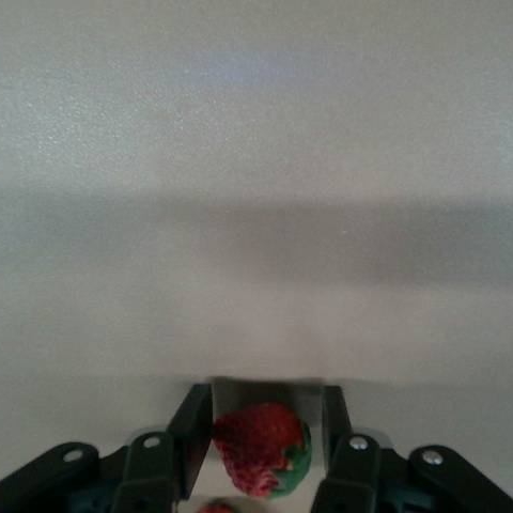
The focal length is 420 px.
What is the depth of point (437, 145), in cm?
13.9
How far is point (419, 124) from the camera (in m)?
0.138
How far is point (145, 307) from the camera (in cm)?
15.2
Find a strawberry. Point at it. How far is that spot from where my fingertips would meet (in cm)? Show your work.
Where the fingertips would meet: at (269, 408), depth: about 16.4 cm
Strawberry: at (262, 440), depth: about 14.4 cm
Forward = object depth - fingertip depth = 14.4 - 16.4 = -2.0 cm
Right of the fingertips: about -0.1 cm
Down from the fingertips: about 0.4 cm
Straight-line distance = sqrt(forward^2 + right^2 + down^2) = sqrt((-2.0)^2 + (-0.1)^2 + 0.4^2) = 2.0 cm
